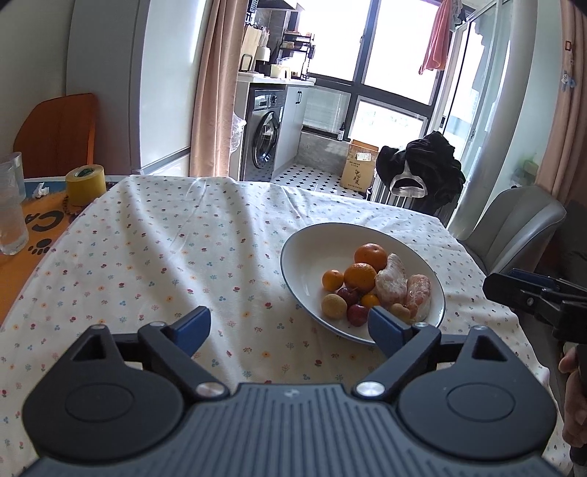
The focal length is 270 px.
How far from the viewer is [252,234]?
1.235 ft

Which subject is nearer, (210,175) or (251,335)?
(251,335)

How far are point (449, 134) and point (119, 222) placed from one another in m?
2.151

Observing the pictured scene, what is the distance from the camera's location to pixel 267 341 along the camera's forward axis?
252 millimetres

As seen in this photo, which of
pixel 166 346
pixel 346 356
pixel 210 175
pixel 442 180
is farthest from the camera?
pixel 210 175

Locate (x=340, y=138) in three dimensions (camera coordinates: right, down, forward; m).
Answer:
(0.527, -1.107, 2.681)

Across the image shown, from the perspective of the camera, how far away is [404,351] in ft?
0.247

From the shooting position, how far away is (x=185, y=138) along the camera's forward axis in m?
1.077

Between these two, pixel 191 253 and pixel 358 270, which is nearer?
pixel 358 270

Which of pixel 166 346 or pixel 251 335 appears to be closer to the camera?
pixel 166 346

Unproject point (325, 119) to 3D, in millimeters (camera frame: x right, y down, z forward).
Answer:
(382, -1349, 2703)

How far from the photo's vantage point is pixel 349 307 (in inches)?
11.08

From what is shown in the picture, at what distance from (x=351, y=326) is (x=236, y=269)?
153mm

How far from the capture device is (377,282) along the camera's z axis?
29.6cm

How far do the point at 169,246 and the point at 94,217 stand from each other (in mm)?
153

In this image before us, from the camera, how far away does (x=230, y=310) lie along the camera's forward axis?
27.8cm

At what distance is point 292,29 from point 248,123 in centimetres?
166.4

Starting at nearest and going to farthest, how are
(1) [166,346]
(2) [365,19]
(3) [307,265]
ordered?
(1) [166,346]
(3) [307,265]
(2) [365,19]

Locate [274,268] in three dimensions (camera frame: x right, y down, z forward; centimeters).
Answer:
(-2.0, 3.0, 34.1)

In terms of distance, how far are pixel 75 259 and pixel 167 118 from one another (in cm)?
85.2

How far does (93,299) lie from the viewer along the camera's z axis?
23.9 cm

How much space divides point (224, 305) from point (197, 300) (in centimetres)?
3.0

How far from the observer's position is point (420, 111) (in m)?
2.299
